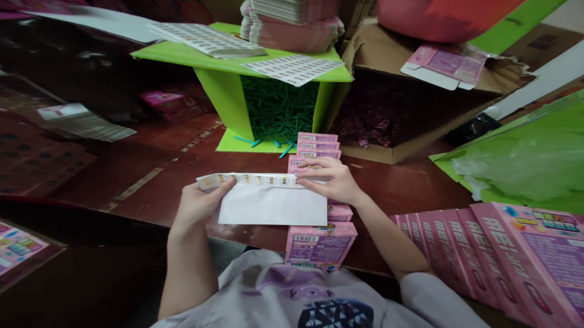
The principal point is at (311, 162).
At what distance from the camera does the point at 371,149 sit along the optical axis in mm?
663

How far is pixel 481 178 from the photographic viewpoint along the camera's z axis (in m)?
0.64

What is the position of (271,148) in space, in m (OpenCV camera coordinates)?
(-0.165, -0.079, 0.600)

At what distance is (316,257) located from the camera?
1.050 feet

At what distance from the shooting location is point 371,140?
0.70 metres

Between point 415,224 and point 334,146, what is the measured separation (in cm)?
36.0

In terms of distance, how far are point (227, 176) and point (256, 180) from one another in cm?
5.6

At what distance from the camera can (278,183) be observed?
26.2 cm

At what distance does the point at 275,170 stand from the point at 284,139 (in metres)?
0.19

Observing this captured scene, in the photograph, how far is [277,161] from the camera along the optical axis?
0.58 m

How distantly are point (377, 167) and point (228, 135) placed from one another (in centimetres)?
65.9

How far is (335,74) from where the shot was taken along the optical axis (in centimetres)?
33.1

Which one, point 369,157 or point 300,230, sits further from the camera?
point 369,157

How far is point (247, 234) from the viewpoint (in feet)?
1.31

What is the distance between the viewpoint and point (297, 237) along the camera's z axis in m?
0.28

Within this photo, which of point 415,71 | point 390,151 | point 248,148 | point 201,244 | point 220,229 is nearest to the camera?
point 201,244

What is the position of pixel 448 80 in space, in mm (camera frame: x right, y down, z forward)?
(300, -238, 317)

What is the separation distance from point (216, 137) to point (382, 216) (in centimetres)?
69.0

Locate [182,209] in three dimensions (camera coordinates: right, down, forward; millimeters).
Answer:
(-203, 97, 229)

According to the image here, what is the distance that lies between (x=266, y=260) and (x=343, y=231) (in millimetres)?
294

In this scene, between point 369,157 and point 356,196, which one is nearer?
point 356,196

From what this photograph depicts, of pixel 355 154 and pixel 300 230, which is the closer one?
pixel 300 230

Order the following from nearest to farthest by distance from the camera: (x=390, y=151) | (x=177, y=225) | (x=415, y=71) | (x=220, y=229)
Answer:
(x=177, y=225)
(x=415, y=71)
(x=220, y=229)
(x=390, y=151)
